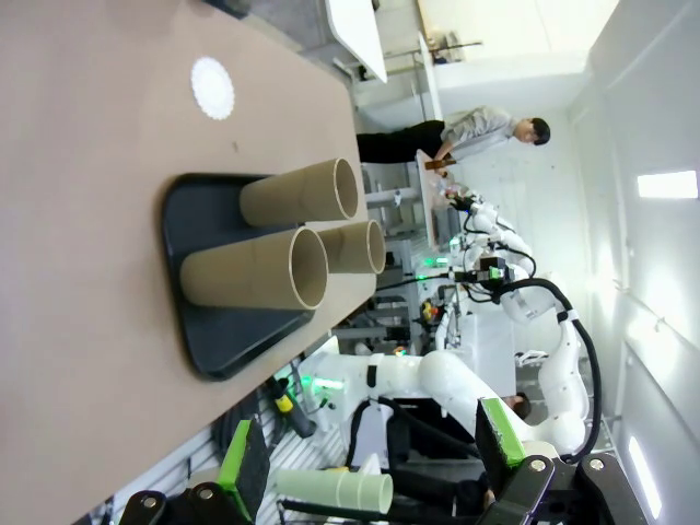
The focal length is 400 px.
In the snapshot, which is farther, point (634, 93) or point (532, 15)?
point (532, 15)

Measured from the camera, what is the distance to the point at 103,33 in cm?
32.6

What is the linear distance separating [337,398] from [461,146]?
6.380 feet

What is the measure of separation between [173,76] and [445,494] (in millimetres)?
3026

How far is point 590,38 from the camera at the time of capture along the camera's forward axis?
3.54m

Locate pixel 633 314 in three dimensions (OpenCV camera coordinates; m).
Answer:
(2.793, 0.448, 3.208)

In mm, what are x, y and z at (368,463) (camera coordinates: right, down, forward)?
(57, 606, 1146)

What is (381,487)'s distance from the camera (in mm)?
733

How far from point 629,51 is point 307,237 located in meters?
3.70

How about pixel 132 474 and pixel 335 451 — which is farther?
pixel 335 451

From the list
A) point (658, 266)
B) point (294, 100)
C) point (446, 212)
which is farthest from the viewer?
point (658, 266)

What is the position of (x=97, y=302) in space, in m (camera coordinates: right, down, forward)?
(-0.244, 0.032, 0.332)

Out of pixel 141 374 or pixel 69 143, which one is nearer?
pixel 69 143

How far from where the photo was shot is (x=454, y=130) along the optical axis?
2.32 metres

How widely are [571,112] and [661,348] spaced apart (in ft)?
10.44

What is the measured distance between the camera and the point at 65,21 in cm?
27.5

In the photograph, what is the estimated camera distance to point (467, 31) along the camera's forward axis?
422.9 cm

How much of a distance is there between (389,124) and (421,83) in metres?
0.70

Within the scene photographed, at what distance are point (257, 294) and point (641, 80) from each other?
3619 millimetres

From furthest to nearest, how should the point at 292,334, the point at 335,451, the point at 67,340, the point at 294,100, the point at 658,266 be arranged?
the point at 658,266
the point at 335,451
the point at 294,100
the point at 292,334
the point at 67,340

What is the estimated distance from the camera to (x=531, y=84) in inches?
138.47

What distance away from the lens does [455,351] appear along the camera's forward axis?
8.003 ft

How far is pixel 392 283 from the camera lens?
250.3 cm
